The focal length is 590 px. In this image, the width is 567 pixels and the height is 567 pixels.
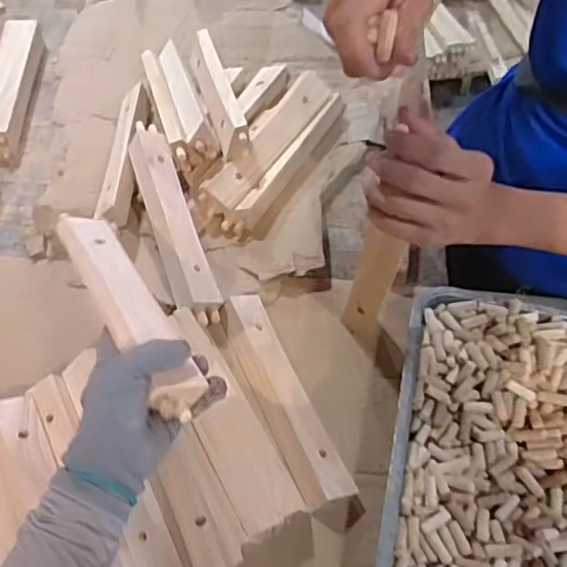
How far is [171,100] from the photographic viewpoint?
0.806 m

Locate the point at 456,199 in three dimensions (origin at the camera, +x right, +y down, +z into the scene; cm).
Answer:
(12.2, -5.5, 47.2)

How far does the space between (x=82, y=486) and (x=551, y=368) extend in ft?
1.561

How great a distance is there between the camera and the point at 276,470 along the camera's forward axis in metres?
0.538

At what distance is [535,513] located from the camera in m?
0.540

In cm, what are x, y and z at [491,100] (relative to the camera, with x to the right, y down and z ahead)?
(23.1, -20.0, 76.8)

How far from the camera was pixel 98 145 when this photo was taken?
32.76 inches

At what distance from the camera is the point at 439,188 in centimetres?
46.5

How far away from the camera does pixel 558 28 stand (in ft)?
2.164

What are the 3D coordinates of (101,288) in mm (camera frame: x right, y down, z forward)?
(-151, 7, 473)

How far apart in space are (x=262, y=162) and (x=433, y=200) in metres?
0.343

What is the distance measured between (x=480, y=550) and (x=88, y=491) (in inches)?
14.18

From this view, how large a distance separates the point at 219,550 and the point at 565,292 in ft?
1.612

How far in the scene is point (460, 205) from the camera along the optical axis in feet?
1.567

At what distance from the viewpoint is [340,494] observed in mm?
538

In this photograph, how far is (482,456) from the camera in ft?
1.924

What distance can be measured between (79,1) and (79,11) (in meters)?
0.054
